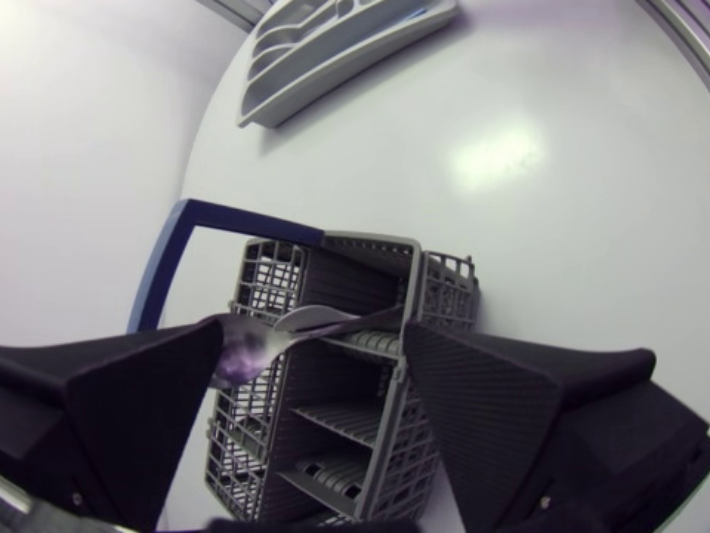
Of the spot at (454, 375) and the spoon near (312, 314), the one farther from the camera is the spoon near (312, 314).
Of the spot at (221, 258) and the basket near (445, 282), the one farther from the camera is the spot at (221, 258).
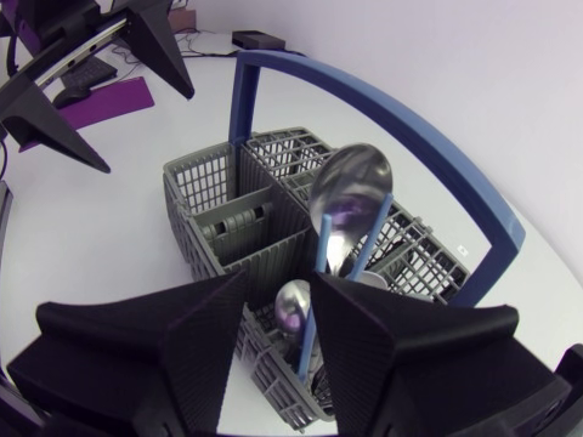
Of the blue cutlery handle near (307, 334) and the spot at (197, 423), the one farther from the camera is the blue cutlery handle near (307, 334).
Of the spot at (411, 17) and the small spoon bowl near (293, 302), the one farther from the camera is the spot at (411, 17).
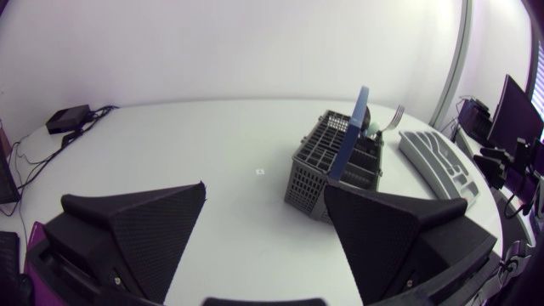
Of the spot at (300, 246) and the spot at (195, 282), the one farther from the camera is the spot at (300, 246).
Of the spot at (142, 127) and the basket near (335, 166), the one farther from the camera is the spot at (142, 127).
